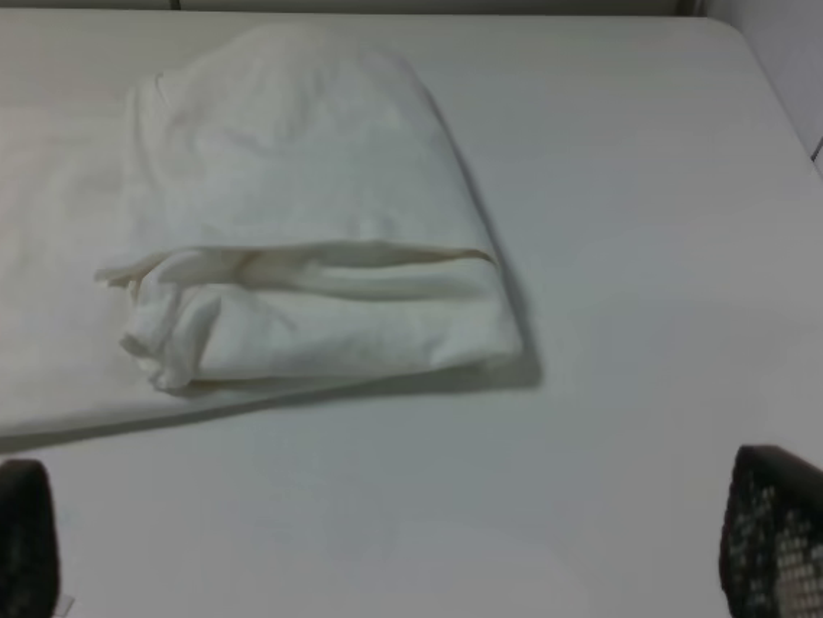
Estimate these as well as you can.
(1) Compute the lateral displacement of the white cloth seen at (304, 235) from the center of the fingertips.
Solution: left 3.2 centimeters
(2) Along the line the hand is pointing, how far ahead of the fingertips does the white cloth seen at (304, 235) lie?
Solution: 34.7 centimeters
